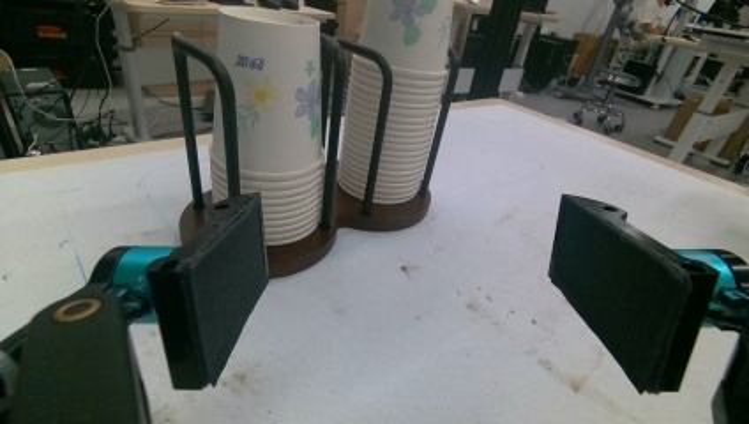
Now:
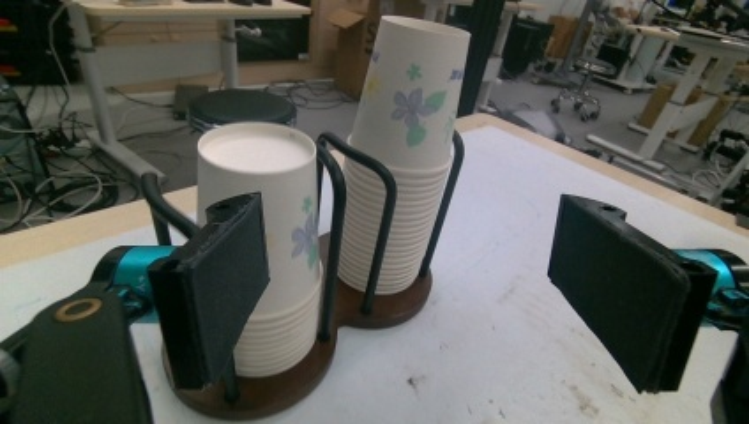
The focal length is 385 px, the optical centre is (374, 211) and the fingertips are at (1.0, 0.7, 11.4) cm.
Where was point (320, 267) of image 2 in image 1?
[322, 151]
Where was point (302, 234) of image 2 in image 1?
[305, 96]
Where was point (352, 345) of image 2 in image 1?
[351, 240]
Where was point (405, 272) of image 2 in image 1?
[404, 182]
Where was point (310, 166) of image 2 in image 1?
[313, 32]
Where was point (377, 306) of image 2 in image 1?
[376, 211]
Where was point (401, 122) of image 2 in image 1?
[399, 22]
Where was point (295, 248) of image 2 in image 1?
[298, 108]
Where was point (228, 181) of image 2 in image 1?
[242, 30]
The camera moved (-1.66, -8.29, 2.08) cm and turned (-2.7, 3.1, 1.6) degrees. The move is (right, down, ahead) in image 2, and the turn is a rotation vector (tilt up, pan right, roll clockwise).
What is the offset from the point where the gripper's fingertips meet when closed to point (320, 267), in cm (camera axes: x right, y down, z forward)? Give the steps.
Same point in image 1: (322, 151)
Lens distortion: small
Without the rotation = (322, 151) rotated by (2.7, -3.1, -1.6) degrees = (298, 133)
Parallax in y = 133 − 267 = -134 px
Pixels from centre = 133 − 211 = -78 px
Depth = (focal length × move down − pixels from centre × move ahead) ÷ parallax = (385 × (-8.29) − (-78) × 2.08) ÷ (-134) = (-3191.65 − (-162.24)) ÷ (-134) = -3029.41 ÷ (-134) = 22.6 cm
Right of the camera = (x − centre x) × depth ÷ focal length = (320 − 374) × 22.6 ÷ 385 = -3.2 cm
Down from the camera = (y − centre y) × depth ÷ focal length = (267 − 211) × 22.6 ÷ 385 = 3.3 cm
Offset = (right, down, depth) − fingertips = (-3.2, 3.3, 22.6) − (1.0, 0.7, 11.4) = (-4.2, 2.6, 11.2) cm
Between the fingers? no
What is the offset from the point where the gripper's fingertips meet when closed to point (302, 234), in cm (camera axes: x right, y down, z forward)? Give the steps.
Same point in image 1: (305, 96)
Lens distortion: small
Without the rotation = (305, 96) rotated by (2.7, -3.1, -1.6) degrees = (278, 77)
Parallax in y = 77 − 234 = -157 px
Pixels from centre = 77 − 211 = -134 px
Depth = (focal length × move down − pixels from centre × move ahead) ÷ parallax = (385 × (-8.29) − (-134) × 2.08) ÷ (-157) = (-3191.65 − (-278.72)) ÷ (-157) = -2912.93 ÷ (-157) = 18.6 cm
Right of the camera = (x − centre x) × depth ÷ focal length = (302 − 374) × 18.6 ÷ 385 = -3.5 cm
Down from the camera = (y − centre y) × depth ÷ focal length = (234 − 211) × 18.6 ÷ 385 = 1.1 cm
Offset = (right, down, depth) − fingertips = (-3.5, 1.1, 18.6) − (1.0, 0.7, 11.4) = (-4.5, 0.4, 7.2) cm
Between the fingers? no
